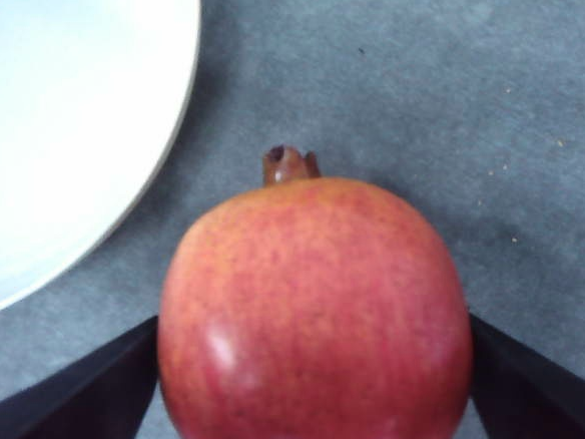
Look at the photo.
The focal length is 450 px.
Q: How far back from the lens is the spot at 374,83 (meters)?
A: Looks like 0.16 m.
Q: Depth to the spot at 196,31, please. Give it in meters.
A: That's 0.14 m.
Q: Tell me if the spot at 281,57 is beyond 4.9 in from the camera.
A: yes
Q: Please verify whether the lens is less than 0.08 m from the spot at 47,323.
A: no
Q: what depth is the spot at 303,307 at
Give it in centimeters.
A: 8 cm.
